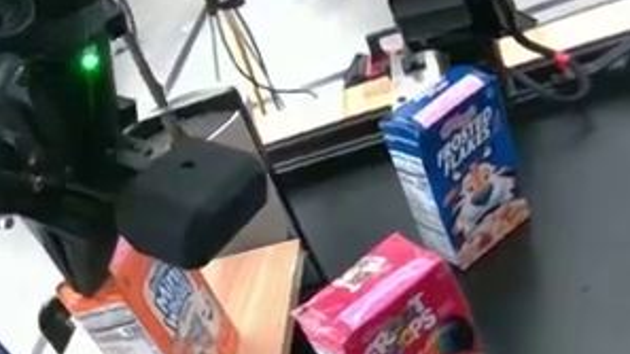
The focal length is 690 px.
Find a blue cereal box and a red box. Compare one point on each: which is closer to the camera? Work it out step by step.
Blue cereal box: pixel (446, 132), depth ~ 44.7 cm
Red box: pixel (389, 329), depth ~ 34.0 cm
Depths: 34.0 < 44.7
Closer: red box
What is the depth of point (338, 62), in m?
2.915
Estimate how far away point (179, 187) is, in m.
0.268
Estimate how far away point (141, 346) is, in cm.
39.7
